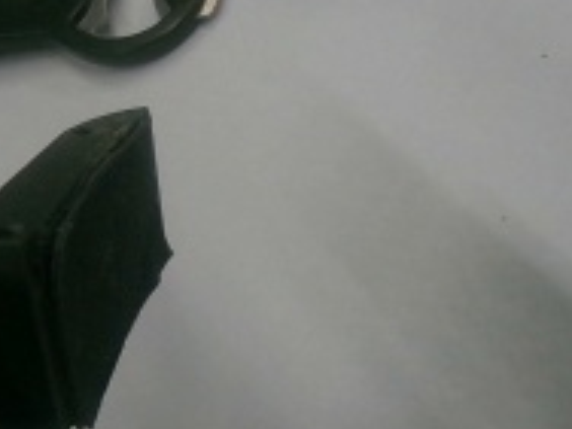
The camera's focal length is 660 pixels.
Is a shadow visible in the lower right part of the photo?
Yes, it is.
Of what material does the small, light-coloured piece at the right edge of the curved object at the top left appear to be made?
Apparently metal
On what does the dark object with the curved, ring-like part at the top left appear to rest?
A plain, pale surface
Camera-wise, the spot @ [65, 10] or the surface at [479, 302], which is closer?
The surface at [479, 302]
How much is the distance from the surface at [345, 202] to the spot @ [65, 10]? Spell it out.
Ten centimetres
Range to the surface at [470, 144]? Spell it out.
Fourteen centimetres
